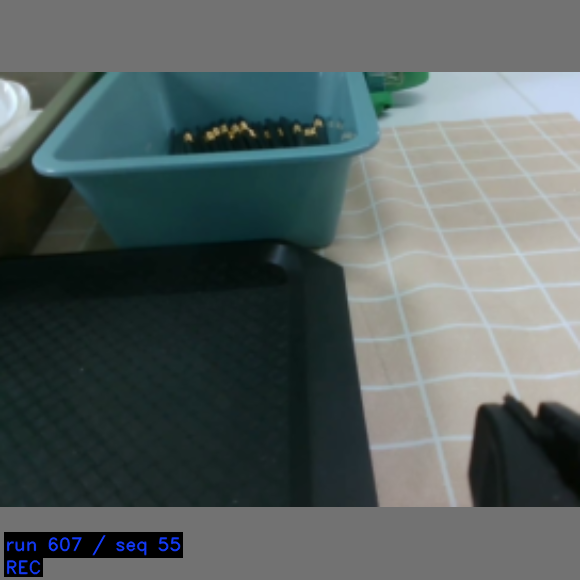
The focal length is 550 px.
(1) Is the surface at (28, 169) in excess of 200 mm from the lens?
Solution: Yes.
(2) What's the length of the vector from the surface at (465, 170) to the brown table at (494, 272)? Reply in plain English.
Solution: The real-world distance between the surface at (465, 170) and the brown table at (494, 272) is approximately 168 mm.
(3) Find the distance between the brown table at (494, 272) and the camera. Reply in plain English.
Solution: The camera is separated from the brown table at (494, 272) by 377 mm.
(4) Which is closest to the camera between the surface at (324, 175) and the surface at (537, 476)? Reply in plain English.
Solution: In this photo, of the surface at (324, 175) and the surface at (537, 476), the one closer to the camera is the surface at (537, 476).
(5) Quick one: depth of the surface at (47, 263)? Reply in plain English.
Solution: In this image, the depth of the surface at (47, 263) is roughly 407 mm.
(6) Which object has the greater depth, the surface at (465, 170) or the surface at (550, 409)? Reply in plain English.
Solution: Comparing the surface at (550, 409) and the surface at (465, 170), the more distant object is the surface at (465, 170).
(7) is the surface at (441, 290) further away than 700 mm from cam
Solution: No.
